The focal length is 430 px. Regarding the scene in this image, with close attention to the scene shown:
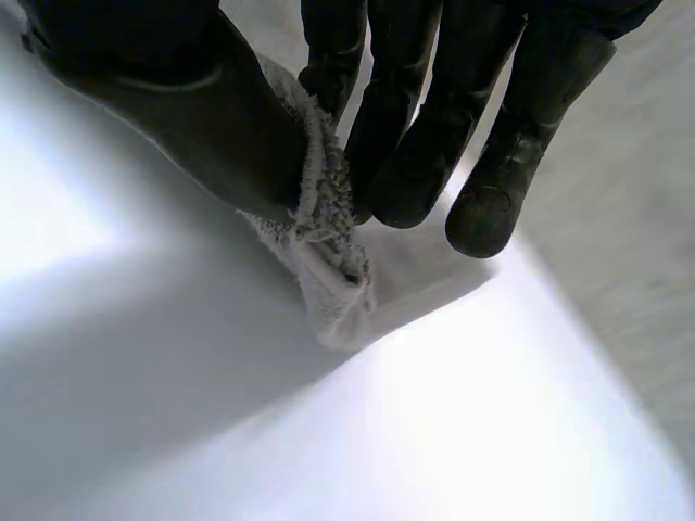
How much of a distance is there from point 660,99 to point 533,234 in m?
0.21

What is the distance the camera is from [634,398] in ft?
1.81

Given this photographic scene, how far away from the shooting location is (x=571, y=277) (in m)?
0.58

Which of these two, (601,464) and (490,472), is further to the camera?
(601,464)

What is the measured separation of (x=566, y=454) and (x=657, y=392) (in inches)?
12.25

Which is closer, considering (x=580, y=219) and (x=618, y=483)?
(x=618, y=483)

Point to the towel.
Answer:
[326,250]

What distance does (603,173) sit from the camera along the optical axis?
20.90 inches

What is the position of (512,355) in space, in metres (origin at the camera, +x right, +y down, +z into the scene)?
(0.143, 0.084, 0.361)

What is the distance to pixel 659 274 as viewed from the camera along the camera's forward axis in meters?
0.52

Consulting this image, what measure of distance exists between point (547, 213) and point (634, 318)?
17.2cm

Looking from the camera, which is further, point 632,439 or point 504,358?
point 632,439

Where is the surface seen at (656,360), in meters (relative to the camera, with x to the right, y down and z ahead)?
(0.398, 0.132, 0.539)

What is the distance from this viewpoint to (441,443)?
242 mm

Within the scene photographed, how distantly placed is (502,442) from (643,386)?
0.40 meters

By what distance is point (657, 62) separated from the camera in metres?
0.48

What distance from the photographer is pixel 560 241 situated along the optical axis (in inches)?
22.62

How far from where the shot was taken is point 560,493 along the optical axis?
30.0 centimetres
